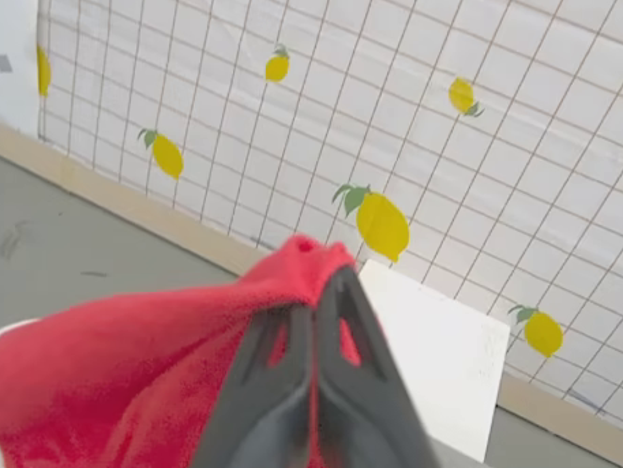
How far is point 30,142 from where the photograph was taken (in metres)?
1.080

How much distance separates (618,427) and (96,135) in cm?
87.4

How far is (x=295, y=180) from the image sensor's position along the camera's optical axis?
931mm

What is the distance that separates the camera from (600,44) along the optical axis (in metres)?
0.715

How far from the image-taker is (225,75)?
88.9 cm

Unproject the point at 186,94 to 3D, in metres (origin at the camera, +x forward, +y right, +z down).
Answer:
(0.926, -0.178, -0.197)

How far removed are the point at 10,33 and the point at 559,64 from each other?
2.552 feet

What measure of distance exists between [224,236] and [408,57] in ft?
1.318

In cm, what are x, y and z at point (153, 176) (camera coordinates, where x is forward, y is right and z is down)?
(102.0, -24.7, -9.1)

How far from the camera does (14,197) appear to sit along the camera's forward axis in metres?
1.064

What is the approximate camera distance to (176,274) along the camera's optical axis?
3.339ft

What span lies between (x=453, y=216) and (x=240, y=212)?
0.313 meters

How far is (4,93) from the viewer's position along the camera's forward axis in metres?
1.049

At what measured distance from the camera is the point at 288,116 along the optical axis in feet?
2.902

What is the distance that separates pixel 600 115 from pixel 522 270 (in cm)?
22.3

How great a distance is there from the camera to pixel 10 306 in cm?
88.0

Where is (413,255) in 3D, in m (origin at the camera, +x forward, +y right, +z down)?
(0.922, 0.138, 0.028)

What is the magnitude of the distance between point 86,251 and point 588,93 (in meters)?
0.726
